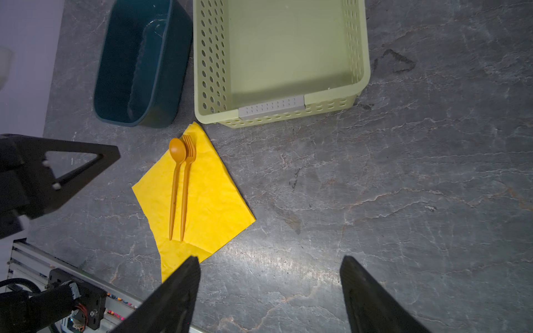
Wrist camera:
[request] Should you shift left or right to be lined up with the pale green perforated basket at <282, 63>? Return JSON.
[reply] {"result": "right"}
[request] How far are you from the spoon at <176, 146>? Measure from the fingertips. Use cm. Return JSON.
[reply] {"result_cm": 30.5}
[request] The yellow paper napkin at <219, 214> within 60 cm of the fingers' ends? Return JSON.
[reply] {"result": true}
